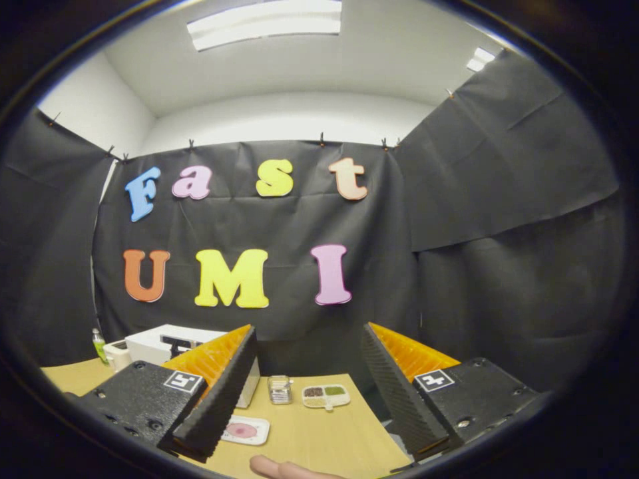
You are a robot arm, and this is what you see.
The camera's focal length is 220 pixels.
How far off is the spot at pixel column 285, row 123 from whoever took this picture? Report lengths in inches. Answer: 58 inches
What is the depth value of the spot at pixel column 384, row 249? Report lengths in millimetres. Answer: 980 millimetres
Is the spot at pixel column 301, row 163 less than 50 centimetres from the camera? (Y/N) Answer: N
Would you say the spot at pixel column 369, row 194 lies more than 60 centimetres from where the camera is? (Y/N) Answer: Y
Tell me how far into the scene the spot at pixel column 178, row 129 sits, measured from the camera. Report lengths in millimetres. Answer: 1406 millimetres
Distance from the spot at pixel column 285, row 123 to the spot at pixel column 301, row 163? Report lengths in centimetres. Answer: 74 centimetres
